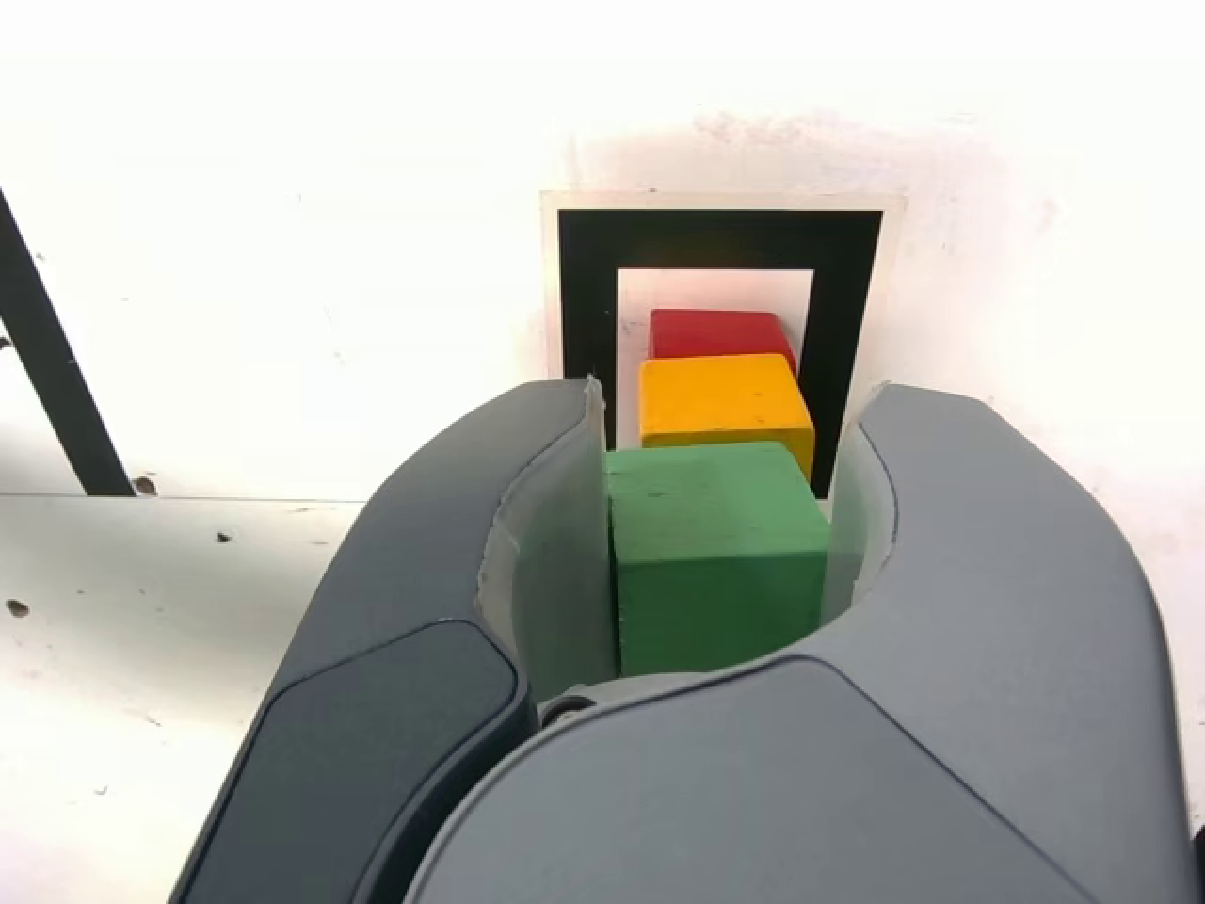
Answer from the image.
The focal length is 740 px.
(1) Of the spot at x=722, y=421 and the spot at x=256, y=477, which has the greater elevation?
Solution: The spot at x=722, y=421.
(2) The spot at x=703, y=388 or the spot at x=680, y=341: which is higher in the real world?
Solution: The spot at x=703, y=388.
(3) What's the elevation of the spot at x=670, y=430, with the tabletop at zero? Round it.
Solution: About 8 cm.
